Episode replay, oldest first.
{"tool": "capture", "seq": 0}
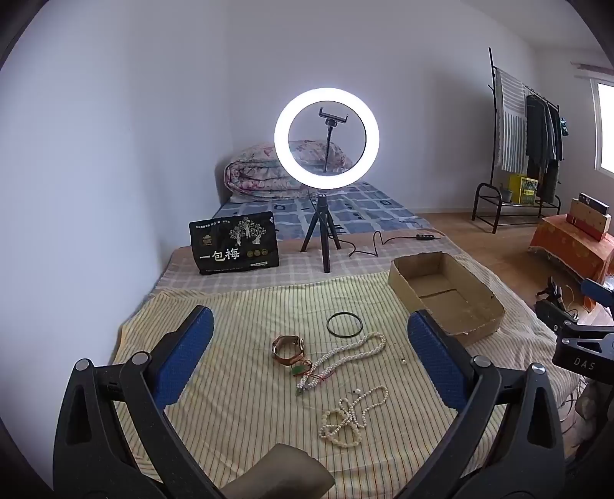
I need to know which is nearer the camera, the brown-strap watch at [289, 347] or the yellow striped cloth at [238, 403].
yellow striped cloth
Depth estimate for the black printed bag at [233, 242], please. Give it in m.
0.610
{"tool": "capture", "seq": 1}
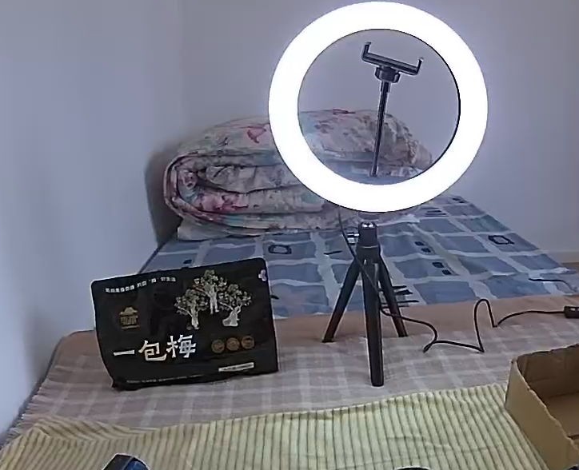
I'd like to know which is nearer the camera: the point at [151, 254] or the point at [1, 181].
point at [1, 181]
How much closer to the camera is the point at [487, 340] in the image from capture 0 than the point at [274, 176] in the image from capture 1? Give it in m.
1.012
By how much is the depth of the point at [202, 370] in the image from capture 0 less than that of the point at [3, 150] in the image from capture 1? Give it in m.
0.272
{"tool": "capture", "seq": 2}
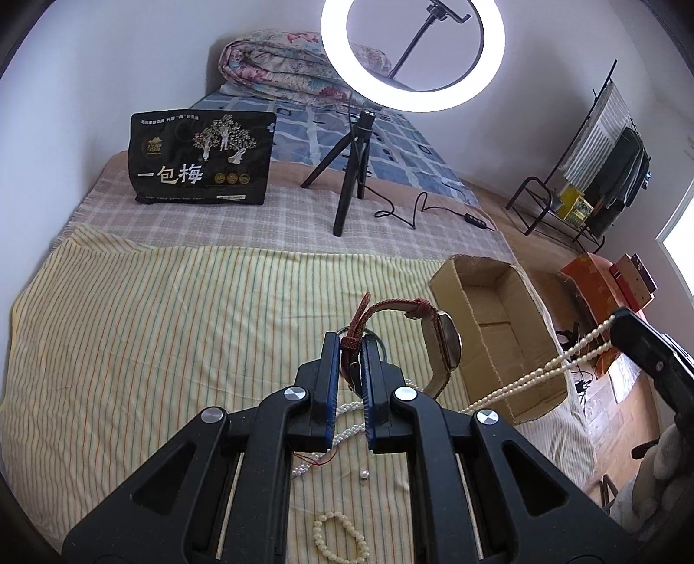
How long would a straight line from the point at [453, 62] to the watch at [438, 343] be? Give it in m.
1.771
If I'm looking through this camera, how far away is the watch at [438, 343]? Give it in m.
0.119
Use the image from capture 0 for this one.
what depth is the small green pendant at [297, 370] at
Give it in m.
0.343
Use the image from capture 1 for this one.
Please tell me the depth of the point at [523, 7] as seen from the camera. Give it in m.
1.634
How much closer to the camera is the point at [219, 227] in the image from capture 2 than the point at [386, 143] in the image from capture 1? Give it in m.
0.942
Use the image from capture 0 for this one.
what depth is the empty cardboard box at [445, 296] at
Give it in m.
0.475
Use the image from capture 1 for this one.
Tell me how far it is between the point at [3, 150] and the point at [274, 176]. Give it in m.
0.825
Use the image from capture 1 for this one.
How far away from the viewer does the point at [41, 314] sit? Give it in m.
0.683
